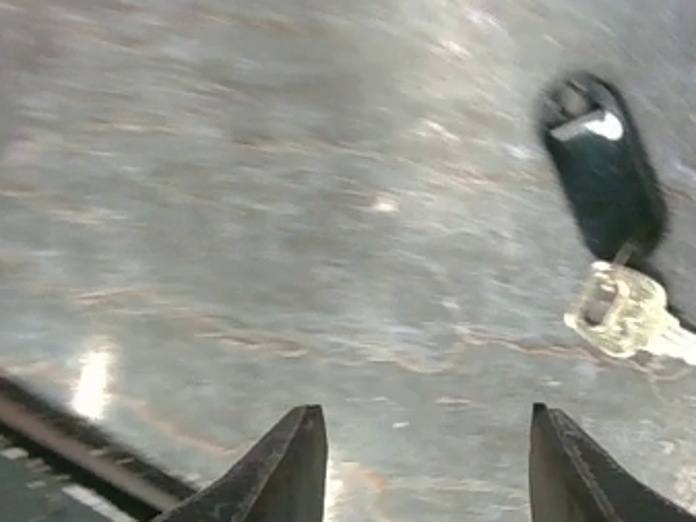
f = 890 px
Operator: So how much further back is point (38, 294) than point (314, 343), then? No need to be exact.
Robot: 4 cm
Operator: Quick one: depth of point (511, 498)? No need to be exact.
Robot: 25 cm
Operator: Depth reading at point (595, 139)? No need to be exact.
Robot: 22 cm
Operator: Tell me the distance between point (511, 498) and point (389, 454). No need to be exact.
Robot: 4 cm
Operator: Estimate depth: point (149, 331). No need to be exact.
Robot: 30 cm
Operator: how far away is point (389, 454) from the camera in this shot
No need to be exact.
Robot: 27 cm
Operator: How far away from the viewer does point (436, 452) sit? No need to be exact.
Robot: 26 cm
